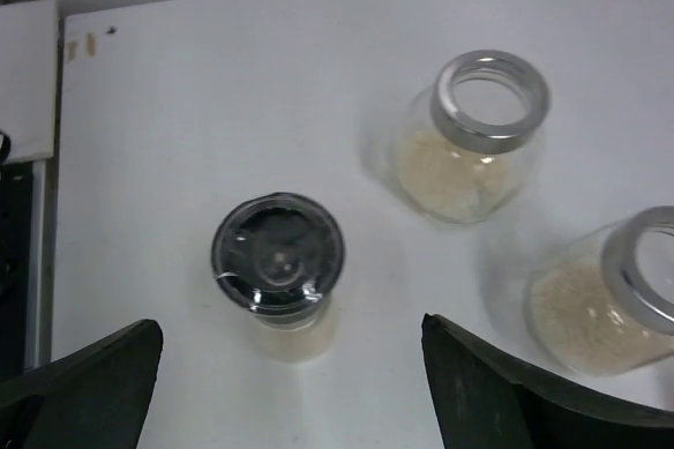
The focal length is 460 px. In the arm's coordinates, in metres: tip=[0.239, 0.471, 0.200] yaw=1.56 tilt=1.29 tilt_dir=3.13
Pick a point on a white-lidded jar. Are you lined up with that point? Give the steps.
White-lidded jar: pixel (598, 302)
Where the gripper would land, going straight down: (300, 400)
Error right in the picture ≈ 0.170 m
Error up in the picture ≈ 0.042 m
Picture right, in the arm's axes = (cos(yaw), sin(yaw)) = (cos(1.56), sin(1.56)) = (0.011, 1.000)
Picture up, in the arm's axes = (-sin(yaw), cos(yaw)) = (-1.000, 0.011)
Move = error right * picture right + error up * picture up = 0.170 * (0.011, 1.000) + 0.042 * (-1.000, 0.011) = (-0.040, 0.170) m
New position = tip + move = (0.239, 0.471) + (-0.040, 0.170) = (0.199, 0.641) m
Length of the move = sqrt((-0.040)^2 + 0.170^2) = 0.175 m
Lined up (within 0.02 m)? 0.175 >= 0.02, so no
